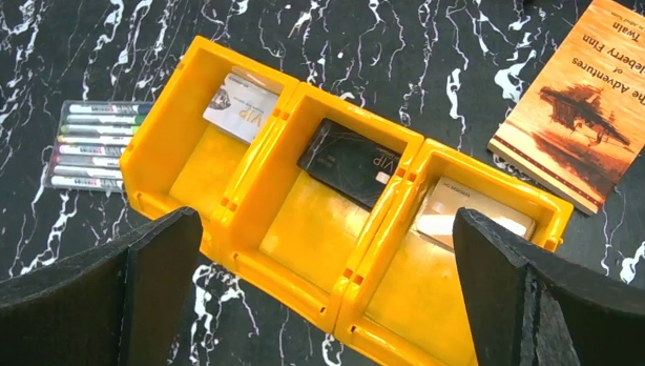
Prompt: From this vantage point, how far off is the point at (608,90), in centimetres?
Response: 38.0 cm

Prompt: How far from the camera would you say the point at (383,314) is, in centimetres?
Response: 41.2 cm

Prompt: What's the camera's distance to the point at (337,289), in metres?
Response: 0.353 m

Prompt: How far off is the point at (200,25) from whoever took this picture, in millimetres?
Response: 533 mm

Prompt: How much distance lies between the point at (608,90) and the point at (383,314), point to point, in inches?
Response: 11.0 in

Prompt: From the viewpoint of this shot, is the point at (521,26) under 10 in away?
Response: no

